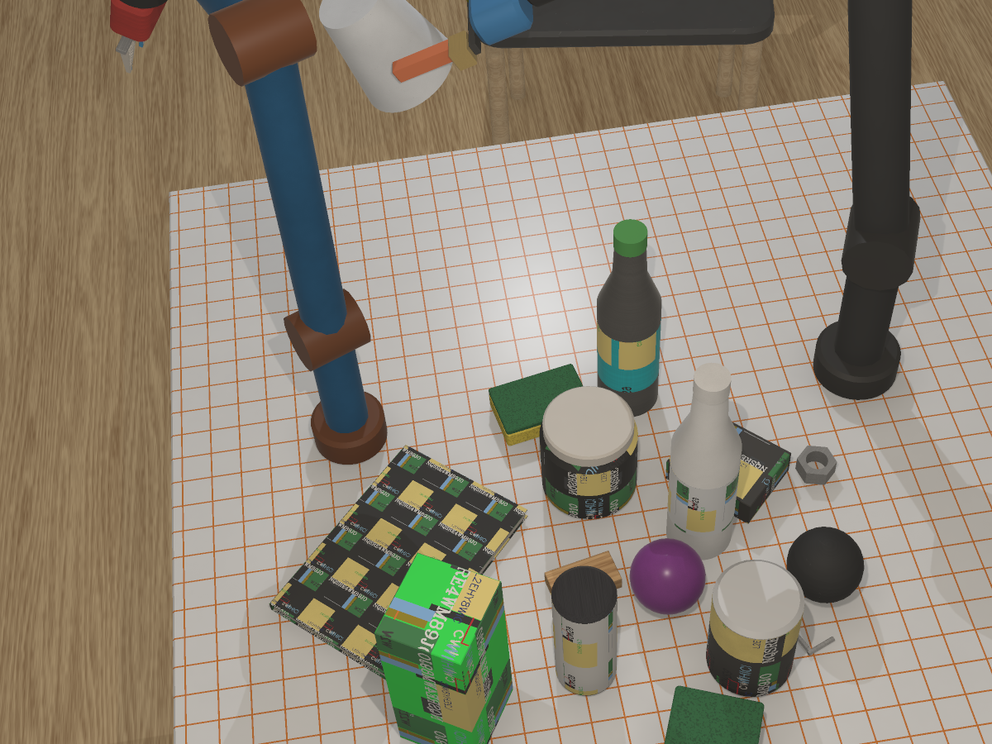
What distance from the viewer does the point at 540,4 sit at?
1.246 meters

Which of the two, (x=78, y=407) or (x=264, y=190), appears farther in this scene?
(x=78, y=407)

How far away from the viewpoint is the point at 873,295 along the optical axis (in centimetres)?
135.8

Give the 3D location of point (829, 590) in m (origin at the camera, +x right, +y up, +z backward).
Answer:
(0.287, -0.188, -1.277)

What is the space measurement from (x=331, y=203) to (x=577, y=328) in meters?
0.334

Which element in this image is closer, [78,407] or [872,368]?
[872,368]

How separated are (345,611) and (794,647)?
1.296 feet

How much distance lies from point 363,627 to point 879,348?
0.556 metres

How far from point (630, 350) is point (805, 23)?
167.2cm

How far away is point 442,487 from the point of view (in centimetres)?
140.7

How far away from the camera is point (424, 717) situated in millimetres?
1207

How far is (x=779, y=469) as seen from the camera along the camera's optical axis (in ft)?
4.527

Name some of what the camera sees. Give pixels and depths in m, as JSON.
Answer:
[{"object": "nut", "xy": [817, 456], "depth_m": 1.407}, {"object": "ball", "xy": [667, 576], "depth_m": 1.274}]

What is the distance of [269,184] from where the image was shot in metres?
1.176

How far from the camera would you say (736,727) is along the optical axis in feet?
3.981

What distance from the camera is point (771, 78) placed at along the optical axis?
275.3cm

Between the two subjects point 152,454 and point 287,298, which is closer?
point 287,298

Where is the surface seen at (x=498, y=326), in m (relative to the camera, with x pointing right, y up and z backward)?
(0.002, 0.047, -1.542)
